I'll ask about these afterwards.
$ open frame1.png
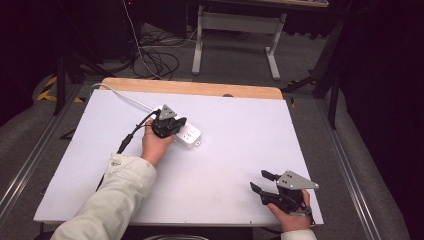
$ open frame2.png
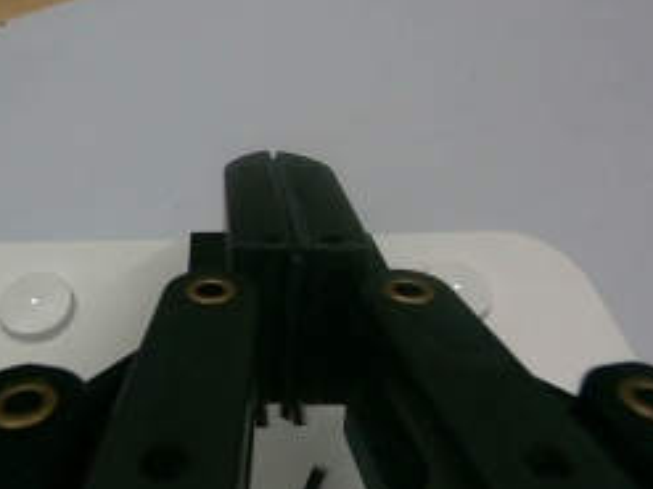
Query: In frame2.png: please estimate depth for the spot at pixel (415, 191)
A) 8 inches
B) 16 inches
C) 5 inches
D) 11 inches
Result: A) 8 inches
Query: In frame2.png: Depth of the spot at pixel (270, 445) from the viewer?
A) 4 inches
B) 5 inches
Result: A) 4 inches
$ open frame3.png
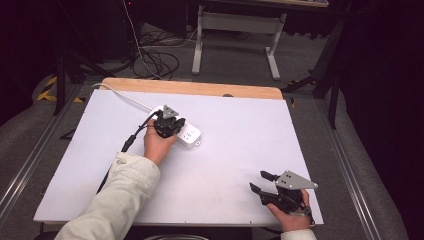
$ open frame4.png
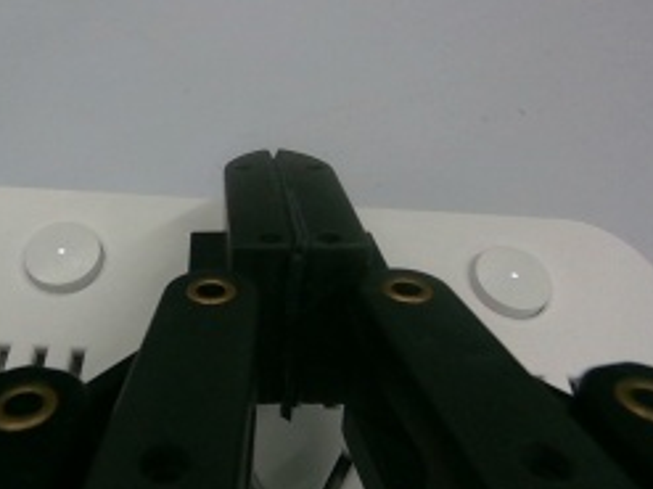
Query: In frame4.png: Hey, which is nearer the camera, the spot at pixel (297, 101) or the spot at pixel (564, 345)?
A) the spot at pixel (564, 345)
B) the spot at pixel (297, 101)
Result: A) the spot at pixel (564, 345)
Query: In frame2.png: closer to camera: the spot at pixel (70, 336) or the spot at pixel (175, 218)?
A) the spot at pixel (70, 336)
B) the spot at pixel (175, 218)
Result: A) the spot at pixel (70, 336)
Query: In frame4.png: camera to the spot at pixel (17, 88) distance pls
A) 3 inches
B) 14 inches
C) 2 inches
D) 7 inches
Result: D) 7 inches
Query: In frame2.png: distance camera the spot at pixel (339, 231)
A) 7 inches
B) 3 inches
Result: B) 3 inches
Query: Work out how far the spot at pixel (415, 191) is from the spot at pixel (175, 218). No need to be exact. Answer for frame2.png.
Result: 3 inches
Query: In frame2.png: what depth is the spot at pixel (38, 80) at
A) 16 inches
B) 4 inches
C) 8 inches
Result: C) 8 inches
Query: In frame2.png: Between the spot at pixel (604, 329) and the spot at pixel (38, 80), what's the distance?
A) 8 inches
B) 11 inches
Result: A) 8 inches
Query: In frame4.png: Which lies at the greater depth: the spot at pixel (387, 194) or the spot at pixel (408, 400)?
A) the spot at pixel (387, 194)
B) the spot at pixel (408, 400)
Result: A) the spot at pixel (387, 194)
